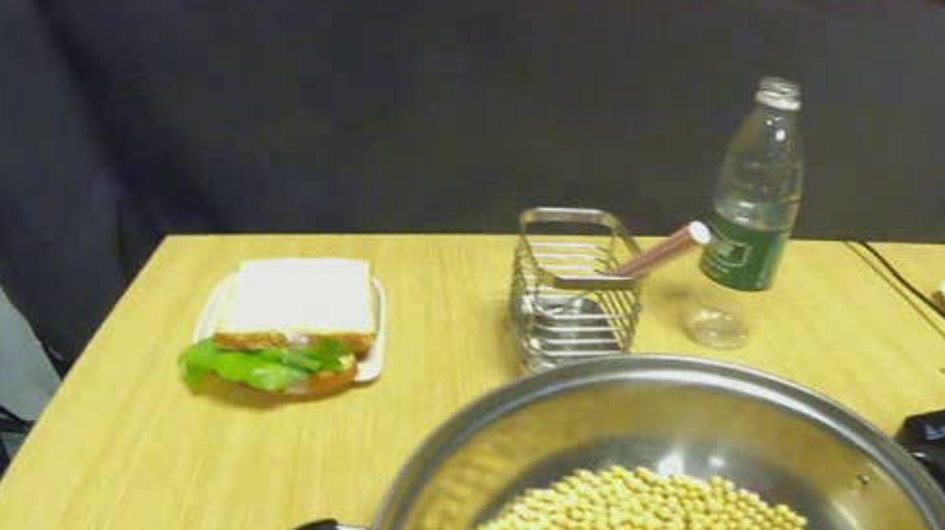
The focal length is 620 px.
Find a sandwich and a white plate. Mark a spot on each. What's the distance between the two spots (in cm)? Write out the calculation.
Sandwich: at (294, 324), depth: about 38.7 cm
White plate: at (363, 376), depth: about 40.3 cm
Difference across the image: about 5.9 cm
Depth difference = 40.3 - 38.7 = 1.6 cm
Distance = sqrt(difference across the image^2 + depth difference^2) = sqrt(5.9^2 + 1.6^2) = 6.1 cm
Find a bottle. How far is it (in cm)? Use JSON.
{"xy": [756, 193], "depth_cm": 37.6}
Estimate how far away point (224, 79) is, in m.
0.614
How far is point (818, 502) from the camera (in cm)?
25.8
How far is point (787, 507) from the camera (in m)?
0.268
